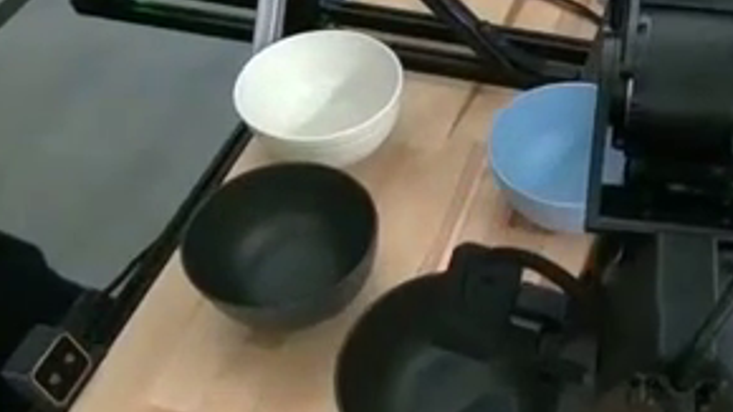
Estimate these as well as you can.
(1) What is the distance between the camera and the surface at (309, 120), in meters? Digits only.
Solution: 0.834
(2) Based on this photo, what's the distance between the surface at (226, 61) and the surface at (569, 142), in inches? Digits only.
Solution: 67.1
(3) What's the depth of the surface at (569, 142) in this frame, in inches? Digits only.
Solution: 29.7
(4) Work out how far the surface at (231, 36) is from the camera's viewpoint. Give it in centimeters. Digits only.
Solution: 99.6
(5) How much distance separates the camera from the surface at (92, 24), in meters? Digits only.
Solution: 2.533
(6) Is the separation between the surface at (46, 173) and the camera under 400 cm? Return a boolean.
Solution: True
